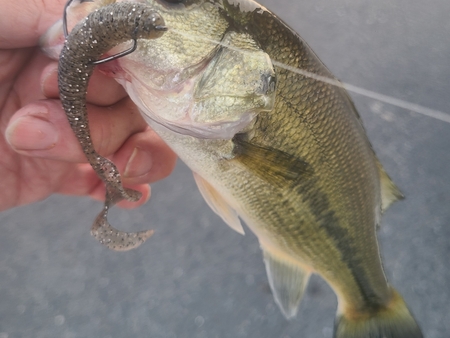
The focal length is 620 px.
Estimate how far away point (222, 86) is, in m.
0.240
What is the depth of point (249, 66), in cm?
24.0
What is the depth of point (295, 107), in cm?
25.4
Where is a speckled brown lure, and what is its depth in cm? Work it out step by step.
Pixel: (75, 93)
Opposite edges: (103, 7), (105, 245)
Span in the image = sqrt((105 - 103)^2 + (245 - 7)^2) = 238 px
Real span: about 8.0 cm
Depth = focal length * real span / span in the image = 620 * 8.0 / 238 = 20.8 cm
